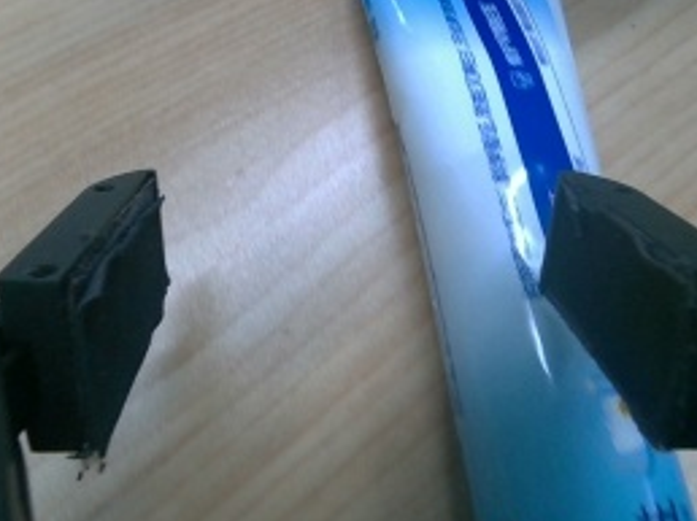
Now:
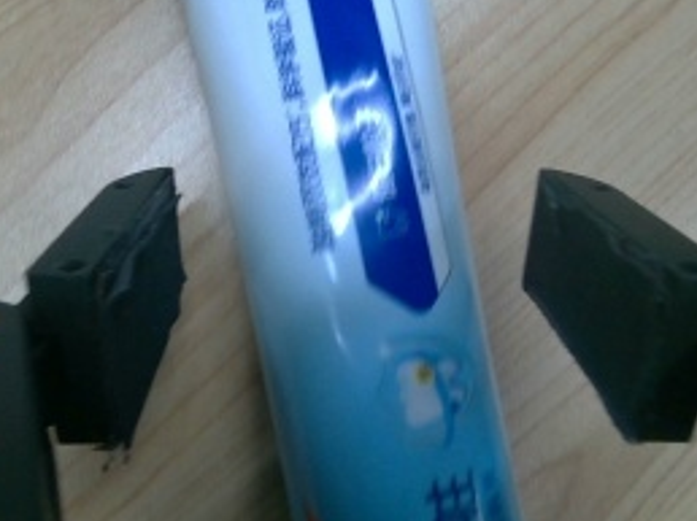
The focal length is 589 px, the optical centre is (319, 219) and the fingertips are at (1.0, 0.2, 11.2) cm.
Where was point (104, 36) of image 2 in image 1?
[318, 132]
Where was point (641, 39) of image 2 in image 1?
out of view
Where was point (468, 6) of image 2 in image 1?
[604, 132]
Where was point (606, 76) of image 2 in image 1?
out of view
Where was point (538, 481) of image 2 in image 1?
out of view
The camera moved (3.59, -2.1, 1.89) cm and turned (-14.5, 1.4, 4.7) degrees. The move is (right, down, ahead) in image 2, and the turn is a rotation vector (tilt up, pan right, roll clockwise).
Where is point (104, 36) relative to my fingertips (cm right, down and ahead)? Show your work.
In image 1: (318, 132)
Lens distortion: small
Corrected for the turn = (318, 132) rotated by (14.5, -1.4, -4.7) degrees = (289, -29)
Disparity in x = 289 - 104 = 185 px
Pixels from centre = 289 - 319 = -30 px
Depth = (focal length · move right - pixels from centre · move ahead) / disparity = (589 · 3.59 - (-30) · 1.89) / 185 = (2114.51 - (-56.7)) / 185 = 2171.21 / 185 = 11.7 cm
Right of the camera = (x - centre x) · depth / focal length = (104 - 319) · 11.7 / 589 = -4.3 cm
Down from the camera = (y - centre y) · depth / focal length = (36 - 219) · 11.7 / 589 = -3.6 cm
Offset = (right, down, depth) - fingertips = (-4.3, -3.6, 11.7) - (1.0, 0.2, 11.2) = (-5.3, -3.8, 0.5) cm
Between the fingers? no
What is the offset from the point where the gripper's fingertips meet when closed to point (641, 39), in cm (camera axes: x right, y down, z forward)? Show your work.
In image 1: out of view, so can't triangulate
Depth by eye ≈ 12.9 cm
Right of the camera = (x - centre x) · depth / focal length = (641 - 319) · 12.9 / 589 = 7.1 cm
Down from the camera = (y - centre y) · depth / focal length = (39 - 219) · 12.9 / 589 = -3.9 cm
Offset = (right, down, depth) - fingertips = (7.1, -3.9, 12.9) - (1.0, 0.2, 11.2) = (6.1, -4.1, 1.7) cm
Between the fingers? no
